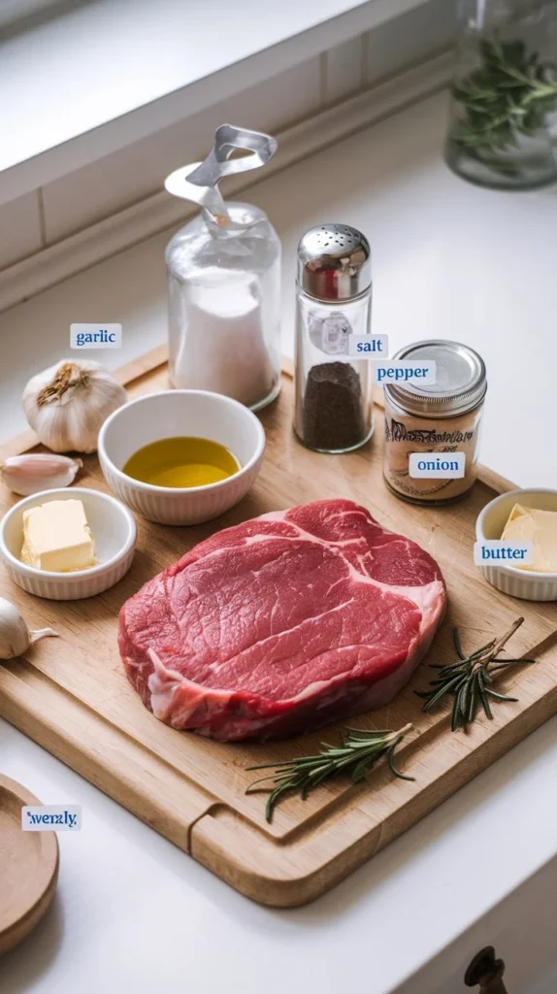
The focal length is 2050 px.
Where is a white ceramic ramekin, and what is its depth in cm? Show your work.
Pixel: (172, 425)
Edge pixels: (98, 455), (263, 447)
Apparent span = √((263 − 98)² + (455 − 447)²) = 165 px
Actual span ≈ 9.8 cm
Distance = focal length × actual span / apparent span = 2050 × 9.8 / 165 = 121.8 cm
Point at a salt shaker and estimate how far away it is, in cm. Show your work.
Pixel: (224, 281)
Edge pixels: (222, 126), (226, 395)
Apparent span = √((226 − 222)² + (395 − 126)²) = 269 px
Actual span ≈ 16.3 cm
Distance = focal length × actual span / apparent span = 2050 × 16.3 / 269 = 124.2 cm
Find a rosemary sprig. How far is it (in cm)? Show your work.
Pixel: (330, 764)
Edge pixels: (246, 792), (411, 727)
Apparent span = √((411 − 246)² + (792 − 727)²) = 177 px
Actual span ≈ 9.1 cm
Distance = focal length × actual span / apparent span = 2050 × 9.1 / 177 = 105.4 cm
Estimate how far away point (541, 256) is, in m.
1.443
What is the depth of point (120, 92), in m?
1.377
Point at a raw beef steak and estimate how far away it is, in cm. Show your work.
Pixel: (283, 622)
Edge pixels: (125, 667), (441, 578)
Apparent span = √((441 − 125)² + (667 − 578)²) = 328 px
Actual span ≈ 17.6 cm
Distance = focal length × actual span / apparent span = 2050 × 17.6 / 328 = 110.0 cm
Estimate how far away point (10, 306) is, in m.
1.378
